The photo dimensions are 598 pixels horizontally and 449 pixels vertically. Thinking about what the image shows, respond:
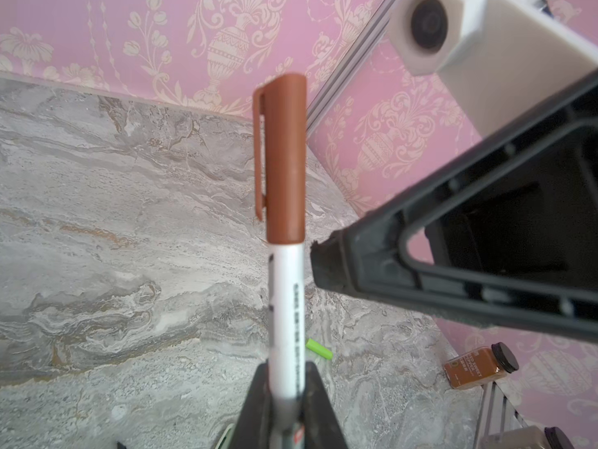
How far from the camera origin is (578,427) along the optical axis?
544 mm

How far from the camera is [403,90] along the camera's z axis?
2.143 ft

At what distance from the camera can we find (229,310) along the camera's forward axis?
331mm

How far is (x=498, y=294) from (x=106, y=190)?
0.382 m

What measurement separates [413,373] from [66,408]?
1.511 feet

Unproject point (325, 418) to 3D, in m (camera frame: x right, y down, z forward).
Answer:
(0.007, 0.045, 0.070)

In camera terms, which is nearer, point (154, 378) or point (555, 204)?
point (555, 204)

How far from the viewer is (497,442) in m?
0.457

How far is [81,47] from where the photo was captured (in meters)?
0.374

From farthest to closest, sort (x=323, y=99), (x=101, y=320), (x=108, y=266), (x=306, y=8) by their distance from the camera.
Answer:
(x=323, y=99) → (x=306, y=8) → (x=108, y=266) → (x=101, y=320)

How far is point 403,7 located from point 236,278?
1.033 feet

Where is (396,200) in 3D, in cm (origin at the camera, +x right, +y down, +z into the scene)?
(2.5, -0.6, 7.2)

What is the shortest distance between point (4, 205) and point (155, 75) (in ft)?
1.018

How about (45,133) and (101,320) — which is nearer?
(101,320)

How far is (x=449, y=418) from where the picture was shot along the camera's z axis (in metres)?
0.460

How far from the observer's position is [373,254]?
0.070 m

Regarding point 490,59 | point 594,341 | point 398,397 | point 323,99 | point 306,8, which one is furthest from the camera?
point 323,99

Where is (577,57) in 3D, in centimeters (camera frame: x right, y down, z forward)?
(8.3, -4.7, 8.5)

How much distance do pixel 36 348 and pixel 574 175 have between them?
1.073ft

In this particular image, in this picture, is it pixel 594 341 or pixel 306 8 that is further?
pixel 306 8

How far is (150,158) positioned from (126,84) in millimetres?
159

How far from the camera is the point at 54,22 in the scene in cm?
33.8

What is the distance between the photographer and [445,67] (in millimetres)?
125
